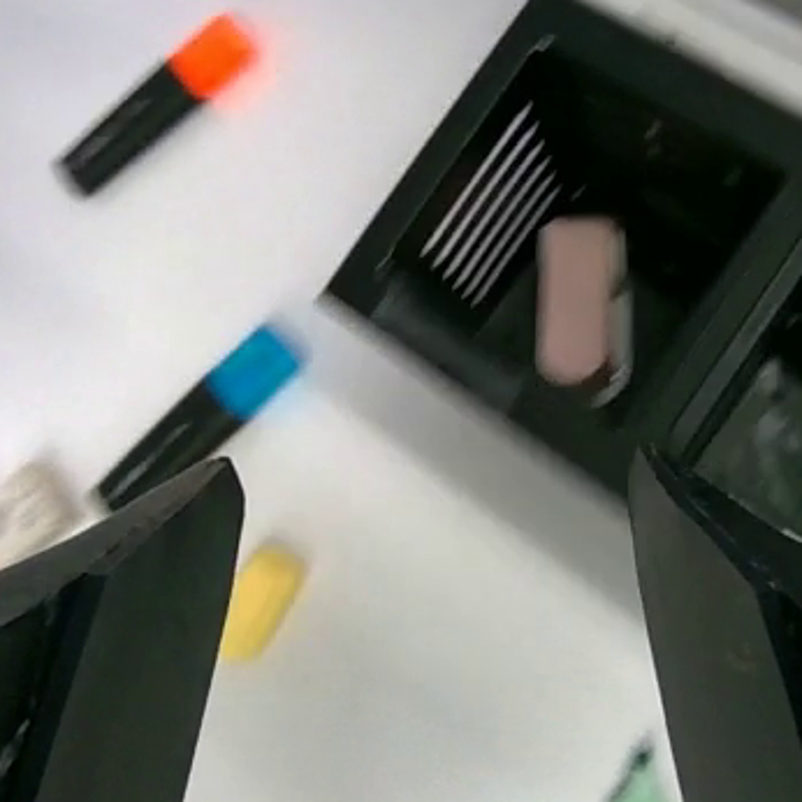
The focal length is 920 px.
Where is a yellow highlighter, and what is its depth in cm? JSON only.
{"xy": [267, 582], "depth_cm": 35.1}
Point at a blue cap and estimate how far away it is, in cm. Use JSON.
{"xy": [263, 362], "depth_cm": 36.8}
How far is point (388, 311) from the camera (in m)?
0.237
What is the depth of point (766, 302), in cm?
21.7
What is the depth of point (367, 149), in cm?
39.1
